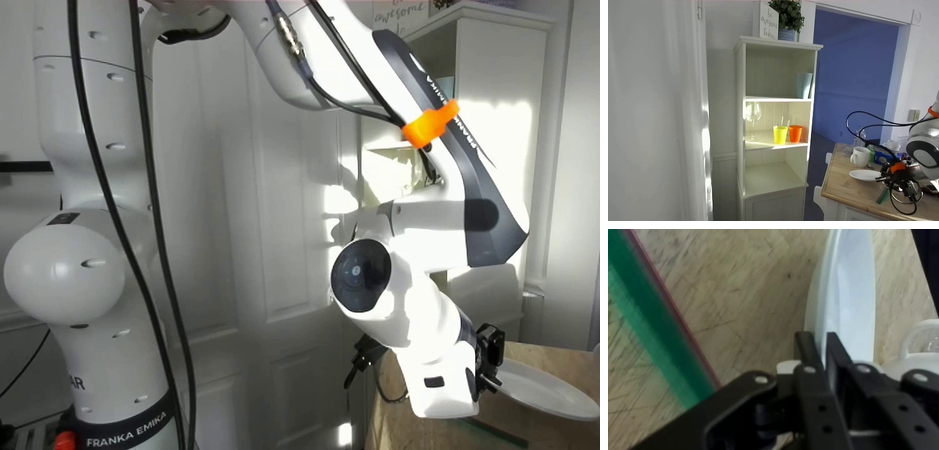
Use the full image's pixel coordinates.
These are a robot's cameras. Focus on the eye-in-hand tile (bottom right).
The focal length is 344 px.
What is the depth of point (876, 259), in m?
0.336
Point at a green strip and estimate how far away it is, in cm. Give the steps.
Location: (635, 274)
Edges: (610, 293), (645, 273)
Span in the image = √((645 − 610)² + (293 − 273)²) = 40 px
Actual span ≈ 1.8 cm
Distance from the camera = focal length × actual span ÷ span in the image = 344 × 1.8 ÷ 40 = 15.5 cm
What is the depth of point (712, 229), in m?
0.182
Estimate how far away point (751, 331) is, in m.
0.215
